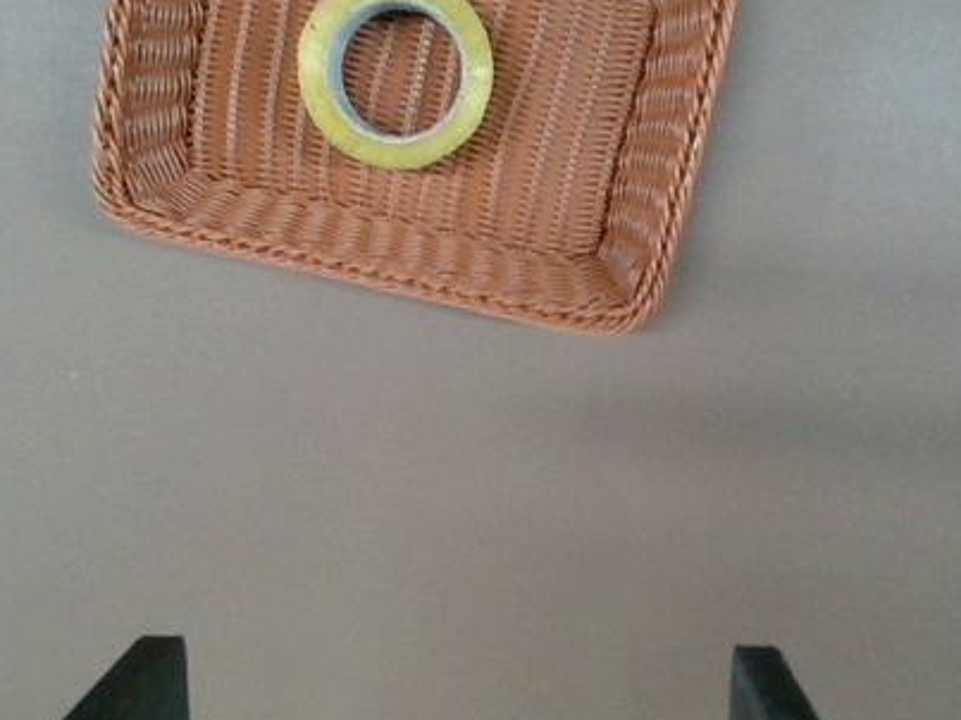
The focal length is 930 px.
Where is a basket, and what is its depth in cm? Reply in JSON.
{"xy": [420, 265], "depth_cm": 57.2}
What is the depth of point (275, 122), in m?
0.588
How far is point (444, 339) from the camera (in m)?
0.624
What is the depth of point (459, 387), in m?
0.632
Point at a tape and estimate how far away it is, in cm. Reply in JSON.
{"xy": [323, 67], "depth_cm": 54.1}
